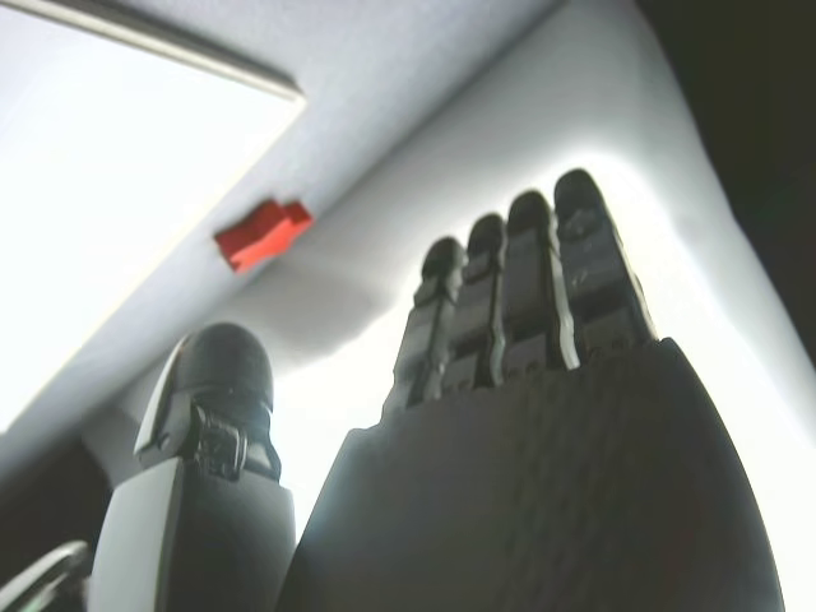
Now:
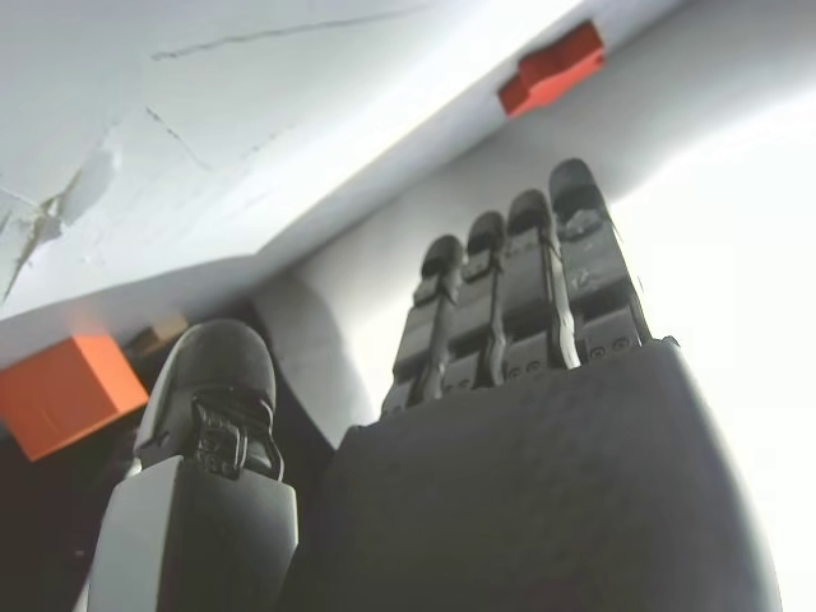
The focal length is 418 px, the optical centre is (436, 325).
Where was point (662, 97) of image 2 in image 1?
[399, 225]
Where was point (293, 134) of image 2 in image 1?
out of view
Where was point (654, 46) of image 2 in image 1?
[382, 185]
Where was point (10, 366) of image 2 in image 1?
out of view
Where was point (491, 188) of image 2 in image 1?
[280, 309]
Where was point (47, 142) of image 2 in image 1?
out of view
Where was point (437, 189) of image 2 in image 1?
[233, 314]
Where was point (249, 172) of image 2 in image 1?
out of view
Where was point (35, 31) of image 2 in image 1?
out of view
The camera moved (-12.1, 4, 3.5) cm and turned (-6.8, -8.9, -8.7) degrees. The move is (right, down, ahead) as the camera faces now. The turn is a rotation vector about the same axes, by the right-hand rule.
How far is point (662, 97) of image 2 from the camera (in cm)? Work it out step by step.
In image 1: (399, 225)
Lens distortion: small
With the camera's turn undone = (399, 225) rotated by (6.8, 8.9, 8.7) degrees = (484, 171)
Shift in x = 484 − 662 = -178 px
Pixels from centre = 484 − 436 = 48 px
Depth = (focal length × move right − pixels from centre × move ahead) ÷ shift = (418 × (-12.1) − 48 × 3.5) ÷ (-178) = (-5057.8 − 168) ÷ (-178) = -5225.8 ÷ (-178) = 29.4 cm
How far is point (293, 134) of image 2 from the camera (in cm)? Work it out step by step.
In image 1: out of view, so can't triangulate
Estimated depth ≈ 14.9 cm
